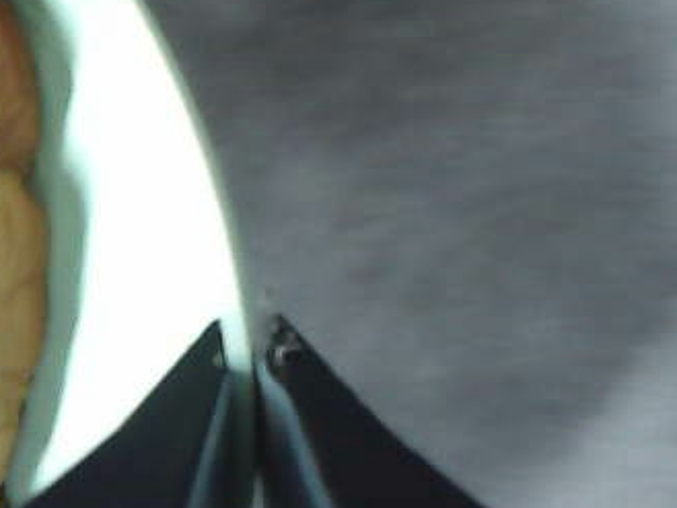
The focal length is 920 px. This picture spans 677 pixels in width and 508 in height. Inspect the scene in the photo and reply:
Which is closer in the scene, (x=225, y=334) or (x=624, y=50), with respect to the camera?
(x=225, y=334)

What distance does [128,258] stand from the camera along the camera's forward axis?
0.154 metres

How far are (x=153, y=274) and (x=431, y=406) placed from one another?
98 mm

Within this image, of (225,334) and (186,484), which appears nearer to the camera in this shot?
(186,484)

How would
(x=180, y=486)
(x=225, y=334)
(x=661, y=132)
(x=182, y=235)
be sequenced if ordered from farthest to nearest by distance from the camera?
(x=661, y=132) > (x=182, y=235) > (x=225, y=334) > (x=180, y=486)

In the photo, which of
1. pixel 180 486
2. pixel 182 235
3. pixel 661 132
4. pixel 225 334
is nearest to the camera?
pixel 180 486

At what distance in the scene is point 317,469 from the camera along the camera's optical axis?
3.61 inches

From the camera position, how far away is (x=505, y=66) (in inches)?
8.78

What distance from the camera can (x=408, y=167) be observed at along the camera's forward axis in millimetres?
230

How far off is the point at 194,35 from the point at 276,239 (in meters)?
0.064

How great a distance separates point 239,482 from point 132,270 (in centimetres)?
4.7

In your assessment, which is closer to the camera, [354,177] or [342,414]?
[342,414]

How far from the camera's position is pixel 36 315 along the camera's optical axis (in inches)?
6.48

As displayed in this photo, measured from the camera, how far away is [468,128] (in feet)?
0.740

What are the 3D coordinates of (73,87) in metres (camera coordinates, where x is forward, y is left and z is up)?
(0.152, 0.045, 0.028)

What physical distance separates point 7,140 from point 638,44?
14.0 cm

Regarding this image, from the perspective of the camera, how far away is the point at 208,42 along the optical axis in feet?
0.824

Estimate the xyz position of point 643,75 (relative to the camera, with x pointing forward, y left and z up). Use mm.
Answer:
(213, -68, 40)

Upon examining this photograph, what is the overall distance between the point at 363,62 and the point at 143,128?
0.101 m

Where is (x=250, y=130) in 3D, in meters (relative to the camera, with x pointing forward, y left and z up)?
(0.245, 0.023, 0.033)

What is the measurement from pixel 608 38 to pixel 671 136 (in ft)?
0.087

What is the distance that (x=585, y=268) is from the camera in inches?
8.56

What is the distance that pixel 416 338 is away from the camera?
0.750ft
